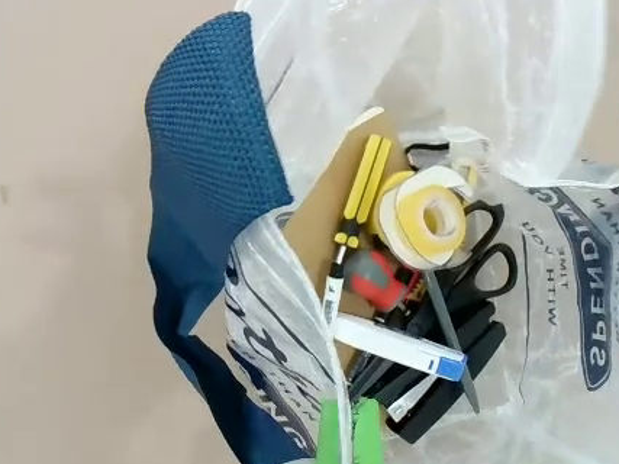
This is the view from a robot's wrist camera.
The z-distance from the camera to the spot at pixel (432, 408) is 348mm.
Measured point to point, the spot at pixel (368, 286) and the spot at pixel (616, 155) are 298mm apart.
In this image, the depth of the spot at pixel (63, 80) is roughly 341mm.
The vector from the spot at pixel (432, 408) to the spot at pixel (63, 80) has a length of 353mm.
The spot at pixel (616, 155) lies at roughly 444mm from the camera.
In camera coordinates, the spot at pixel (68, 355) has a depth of 348mm.
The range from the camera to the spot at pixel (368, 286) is 340mm.
